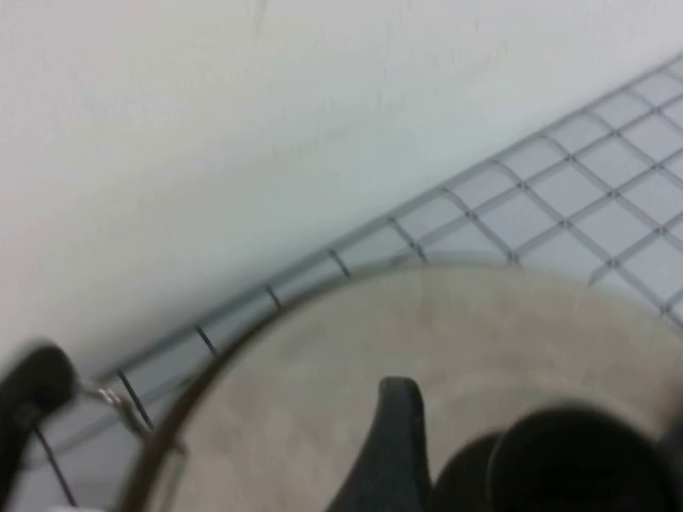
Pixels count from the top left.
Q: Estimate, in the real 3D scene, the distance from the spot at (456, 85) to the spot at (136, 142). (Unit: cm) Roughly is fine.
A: ~23 centimetres
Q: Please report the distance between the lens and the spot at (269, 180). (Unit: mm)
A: Its depth is about 385 millimetres.
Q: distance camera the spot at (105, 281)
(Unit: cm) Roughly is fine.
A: The depth is 36 centimetres.
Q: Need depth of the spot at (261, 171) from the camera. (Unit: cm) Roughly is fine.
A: It's 38 centimetres away.
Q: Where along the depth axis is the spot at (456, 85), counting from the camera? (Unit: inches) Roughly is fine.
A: Around 17 inches.
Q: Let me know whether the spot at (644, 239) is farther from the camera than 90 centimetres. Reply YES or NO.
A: NO
